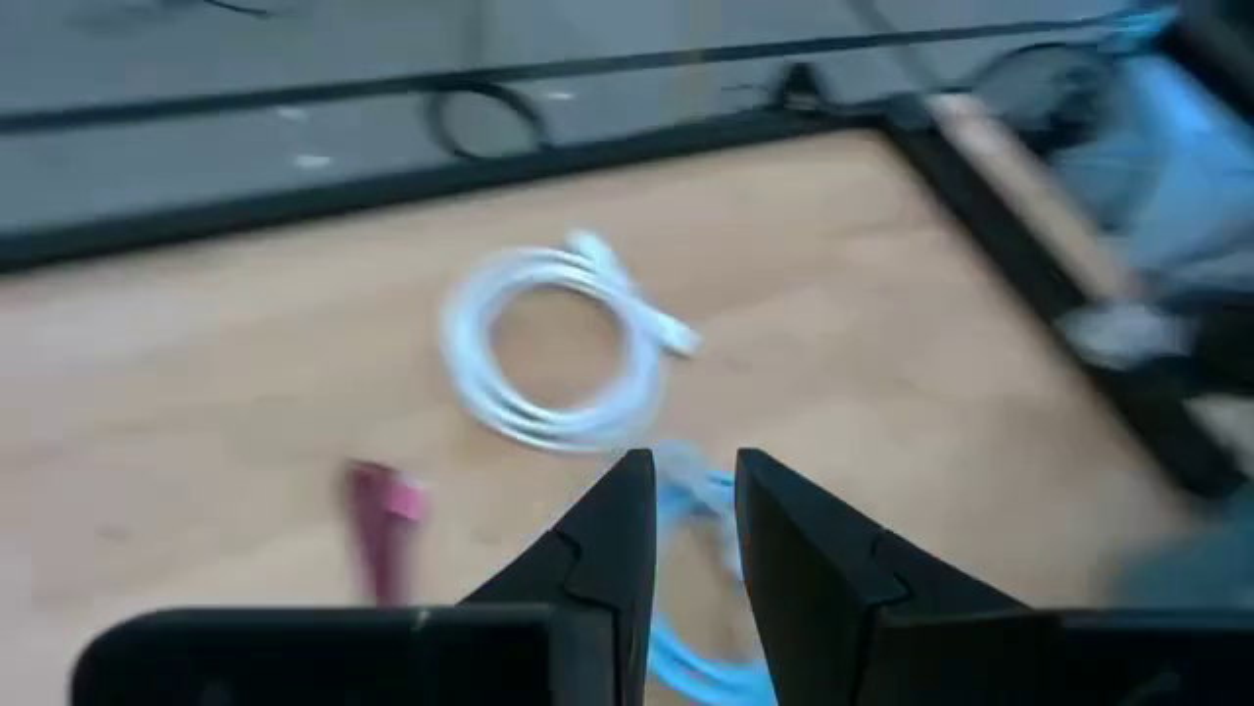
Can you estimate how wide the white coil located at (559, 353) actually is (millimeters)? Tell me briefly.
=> 164 millimetres wide.
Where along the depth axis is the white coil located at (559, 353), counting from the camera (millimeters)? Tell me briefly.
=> Around 439 millimetres.
